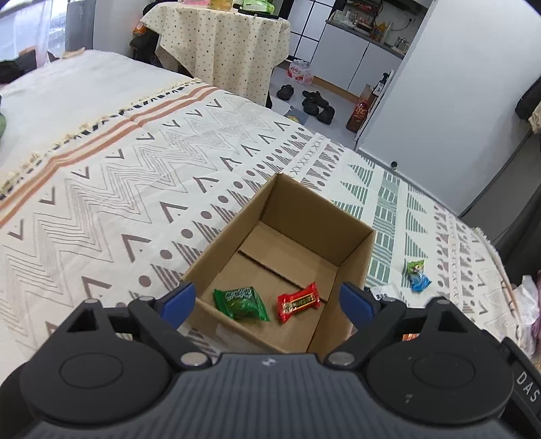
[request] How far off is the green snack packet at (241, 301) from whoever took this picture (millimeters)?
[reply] 255 mm.
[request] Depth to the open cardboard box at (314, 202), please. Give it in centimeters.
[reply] 32.2 cm.
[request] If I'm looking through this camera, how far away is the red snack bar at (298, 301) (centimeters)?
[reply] 29.3 cm.
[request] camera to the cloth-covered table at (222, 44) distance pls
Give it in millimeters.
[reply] 681 mm.
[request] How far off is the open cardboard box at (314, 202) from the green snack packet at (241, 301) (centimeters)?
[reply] 15.5 cm.
